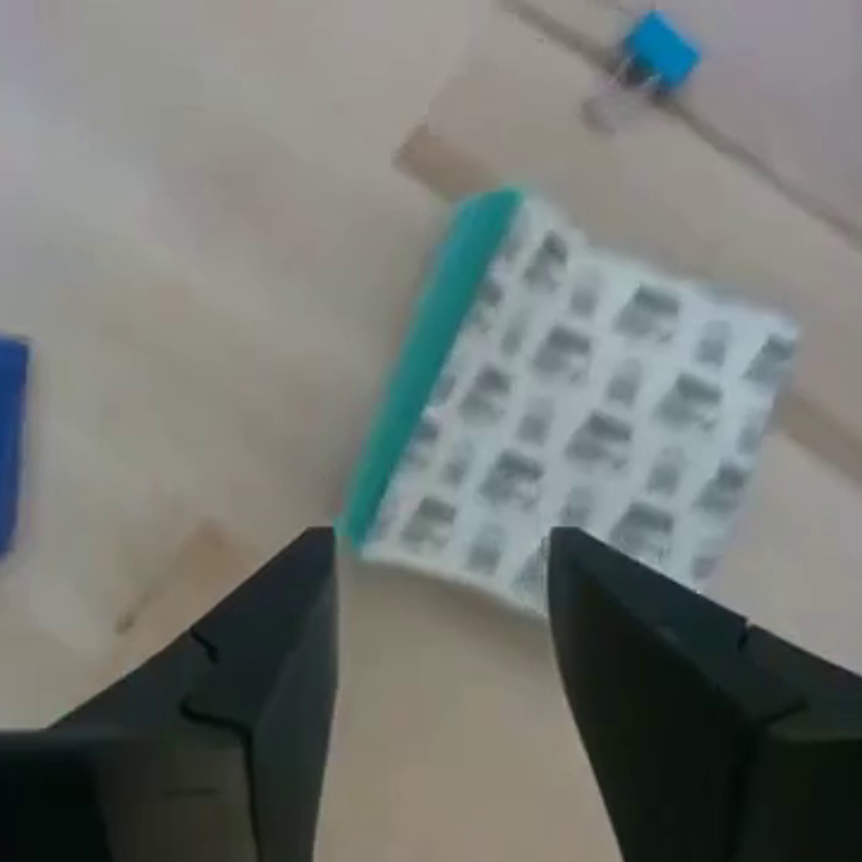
<question>Forward distance along the gripper's pointing direction, fingertips to the small clip?
A. 0.027 m
B. 0.049 m
C. 0.088 m
D. 0.015 m</question>
<answer>C</answer>
<question>The small clip: left or right of the hand?
A. right
B. left</question>
<answer>A</answer>
<question>Looking through the gripper camera, what's the vertical distance between the gripper's aim line and the small clip?
A. down 0.072 m
B. up 0.072 m</question>
<answer>B</answer>
